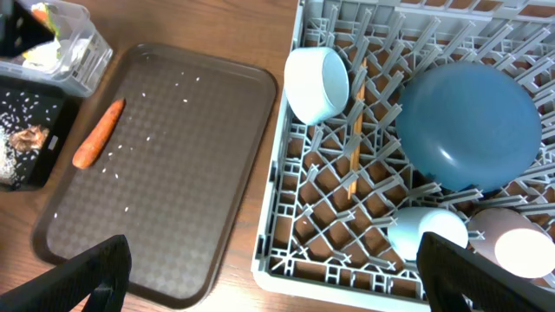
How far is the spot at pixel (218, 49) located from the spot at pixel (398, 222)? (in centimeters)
43

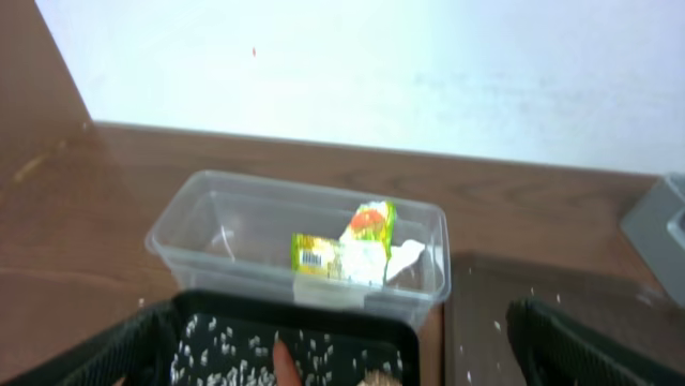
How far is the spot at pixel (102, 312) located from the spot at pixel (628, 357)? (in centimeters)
49

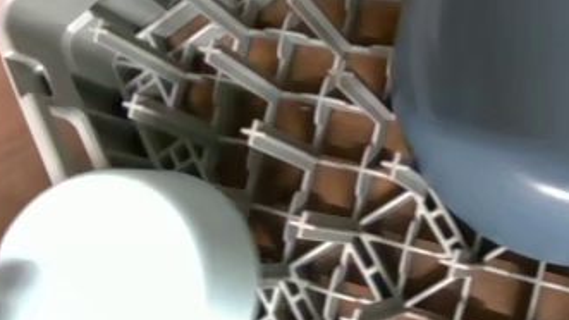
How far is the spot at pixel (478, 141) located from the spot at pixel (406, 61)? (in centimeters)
5

